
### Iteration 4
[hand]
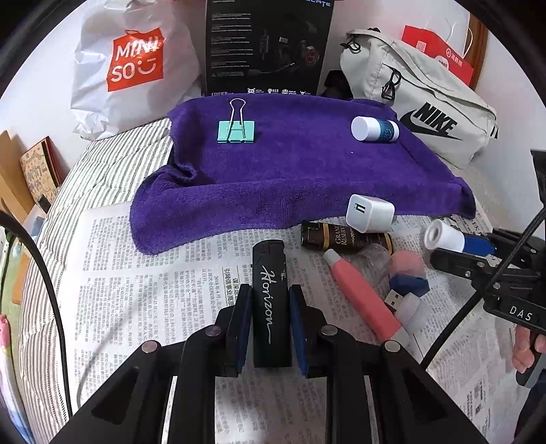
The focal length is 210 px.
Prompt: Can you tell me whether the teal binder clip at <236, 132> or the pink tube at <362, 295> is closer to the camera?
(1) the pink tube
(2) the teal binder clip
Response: 1

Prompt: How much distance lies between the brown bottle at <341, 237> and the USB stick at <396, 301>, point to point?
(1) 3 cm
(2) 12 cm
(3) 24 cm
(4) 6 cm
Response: 4

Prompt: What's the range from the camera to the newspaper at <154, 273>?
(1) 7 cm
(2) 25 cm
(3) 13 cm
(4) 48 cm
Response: 3


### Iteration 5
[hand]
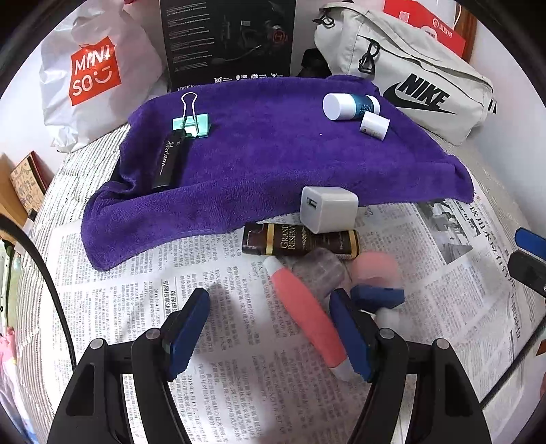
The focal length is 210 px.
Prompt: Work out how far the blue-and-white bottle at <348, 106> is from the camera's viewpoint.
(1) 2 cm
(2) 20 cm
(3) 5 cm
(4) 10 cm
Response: 2

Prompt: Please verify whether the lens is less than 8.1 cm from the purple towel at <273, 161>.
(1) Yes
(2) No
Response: 2

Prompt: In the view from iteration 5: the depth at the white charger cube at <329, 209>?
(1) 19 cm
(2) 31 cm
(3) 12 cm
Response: 3

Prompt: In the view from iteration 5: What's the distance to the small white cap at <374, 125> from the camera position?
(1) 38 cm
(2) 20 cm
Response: 2


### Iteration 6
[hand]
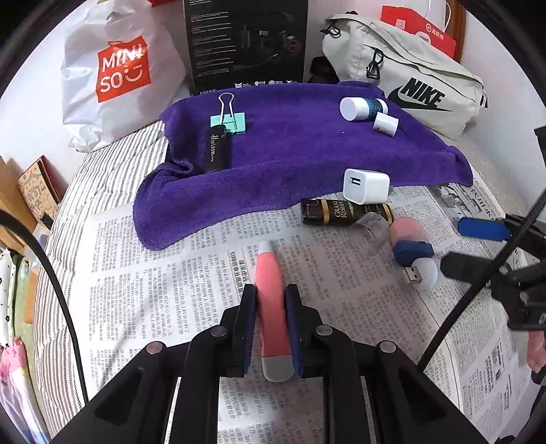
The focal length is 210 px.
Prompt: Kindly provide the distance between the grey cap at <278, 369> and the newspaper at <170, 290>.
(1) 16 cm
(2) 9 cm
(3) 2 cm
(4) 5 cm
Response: 2

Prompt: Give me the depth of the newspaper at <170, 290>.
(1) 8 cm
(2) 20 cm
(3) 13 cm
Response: 3

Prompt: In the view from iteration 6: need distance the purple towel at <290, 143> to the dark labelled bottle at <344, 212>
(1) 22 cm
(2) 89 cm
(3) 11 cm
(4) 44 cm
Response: 3

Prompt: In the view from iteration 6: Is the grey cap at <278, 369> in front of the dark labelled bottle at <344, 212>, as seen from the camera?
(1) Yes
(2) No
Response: 1

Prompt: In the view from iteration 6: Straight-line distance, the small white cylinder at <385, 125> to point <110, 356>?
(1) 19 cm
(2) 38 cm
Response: 2

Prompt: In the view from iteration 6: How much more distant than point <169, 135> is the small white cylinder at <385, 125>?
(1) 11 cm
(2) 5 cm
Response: 2

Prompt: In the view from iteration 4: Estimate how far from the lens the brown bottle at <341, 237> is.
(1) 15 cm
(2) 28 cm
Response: 1

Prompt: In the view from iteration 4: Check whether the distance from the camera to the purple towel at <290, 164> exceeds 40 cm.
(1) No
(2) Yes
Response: 1

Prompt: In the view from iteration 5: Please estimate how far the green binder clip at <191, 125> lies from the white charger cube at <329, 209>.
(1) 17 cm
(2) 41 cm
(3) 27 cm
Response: 1

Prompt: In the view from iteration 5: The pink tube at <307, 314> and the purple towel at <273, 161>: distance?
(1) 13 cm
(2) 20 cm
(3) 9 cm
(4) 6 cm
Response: 1

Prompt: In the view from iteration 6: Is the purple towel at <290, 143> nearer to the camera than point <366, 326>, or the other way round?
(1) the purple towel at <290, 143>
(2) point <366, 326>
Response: 2

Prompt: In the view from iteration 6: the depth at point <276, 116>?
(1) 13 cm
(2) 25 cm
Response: 2

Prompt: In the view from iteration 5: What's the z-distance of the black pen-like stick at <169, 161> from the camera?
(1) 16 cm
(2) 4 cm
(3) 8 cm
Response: 1

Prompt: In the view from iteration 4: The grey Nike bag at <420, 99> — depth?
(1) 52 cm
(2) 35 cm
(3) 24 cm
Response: 3

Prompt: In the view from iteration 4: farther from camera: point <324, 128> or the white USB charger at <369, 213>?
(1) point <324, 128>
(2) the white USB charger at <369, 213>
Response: 1

